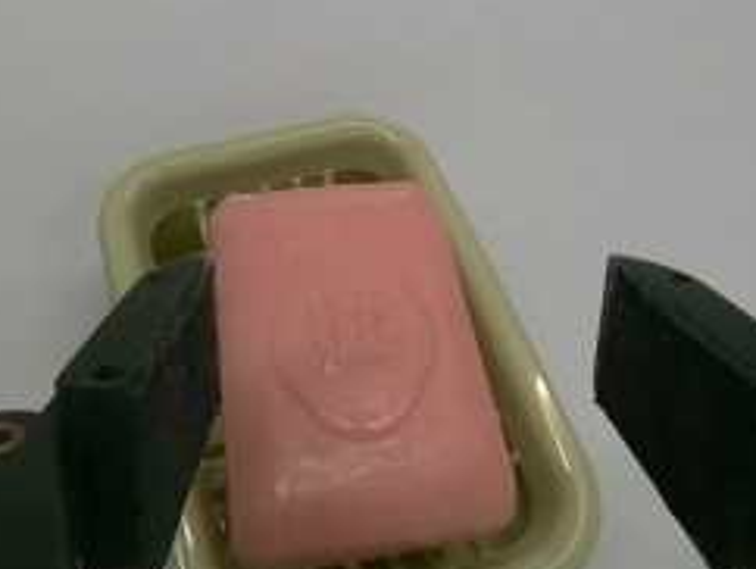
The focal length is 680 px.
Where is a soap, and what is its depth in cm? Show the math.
Location: (363, 367)
Endpoints: (337, 186), (378, 553)
Size in the image = √((378 - 337)² + (553 - 186)²) = 369 px
True size ≈ 7.4 cm
Distance = focal length · true size / size in the image = 680 · 7.4 / 369 = 13.6 cm
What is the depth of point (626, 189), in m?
0.212
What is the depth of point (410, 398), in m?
0.125
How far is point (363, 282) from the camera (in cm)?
13.6
